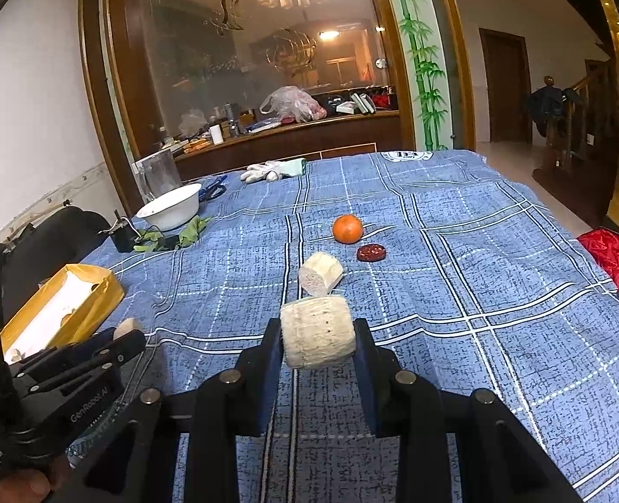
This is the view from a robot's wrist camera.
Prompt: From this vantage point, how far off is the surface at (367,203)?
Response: I'd estimate 35.3 cm.

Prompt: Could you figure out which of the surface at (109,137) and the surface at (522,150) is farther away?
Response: The surface at (522,150) is deeper.

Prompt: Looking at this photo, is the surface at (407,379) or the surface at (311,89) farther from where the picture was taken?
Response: It would be the surface at (311,89).

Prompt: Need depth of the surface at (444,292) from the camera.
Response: I'd say 21.2 cm.

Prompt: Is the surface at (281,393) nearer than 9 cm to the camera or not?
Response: no

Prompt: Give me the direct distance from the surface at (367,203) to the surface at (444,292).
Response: ~17.8 cm

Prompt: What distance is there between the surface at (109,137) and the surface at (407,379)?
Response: approx 168.4 cm

